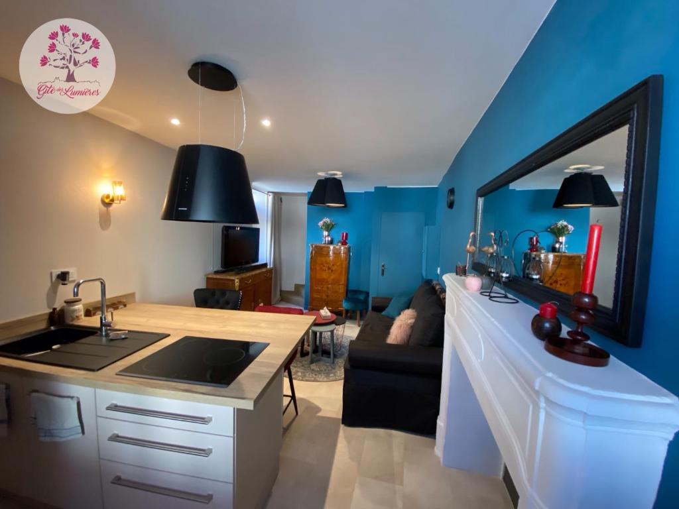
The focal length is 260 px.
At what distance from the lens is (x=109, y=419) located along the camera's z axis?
1.15 m

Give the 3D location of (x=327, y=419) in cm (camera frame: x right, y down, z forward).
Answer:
(-10, 137, 218)

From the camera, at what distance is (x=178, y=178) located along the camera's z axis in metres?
1.20

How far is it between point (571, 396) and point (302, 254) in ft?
19.9

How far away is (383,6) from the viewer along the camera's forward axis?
1018 millimetres

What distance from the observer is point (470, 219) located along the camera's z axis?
2.15m

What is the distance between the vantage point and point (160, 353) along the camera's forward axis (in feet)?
4.38

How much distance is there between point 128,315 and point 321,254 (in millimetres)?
3122

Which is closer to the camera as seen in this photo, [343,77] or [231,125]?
[343,77]

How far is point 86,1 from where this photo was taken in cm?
105

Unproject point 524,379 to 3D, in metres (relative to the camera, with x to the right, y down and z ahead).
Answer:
(0.43, 0.29, 0.61)

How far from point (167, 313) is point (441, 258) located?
123 inches

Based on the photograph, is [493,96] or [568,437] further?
[493,96]

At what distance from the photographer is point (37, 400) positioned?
3.89ft

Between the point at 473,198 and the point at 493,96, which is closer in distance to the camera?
the point at 493,96

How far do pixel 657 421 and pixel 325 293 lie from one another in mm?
4447

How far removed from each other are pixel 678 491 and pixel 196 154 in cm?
174

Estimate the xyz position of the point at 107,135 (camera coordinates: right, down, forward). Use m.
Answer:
(-1.94, -1.00, 2.20)

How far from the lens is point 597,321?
26.2 inches

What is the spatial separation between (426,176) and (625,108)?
3431 mm

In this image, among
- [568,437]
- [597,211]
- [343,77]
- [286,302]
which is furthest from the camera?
[286,302]

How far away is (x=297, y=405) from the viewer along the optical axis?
2.32 metres

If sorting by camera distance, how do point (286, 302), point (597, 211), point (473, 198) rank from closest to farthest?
point (597, 211) → point (473, 198) → point (286, 302)
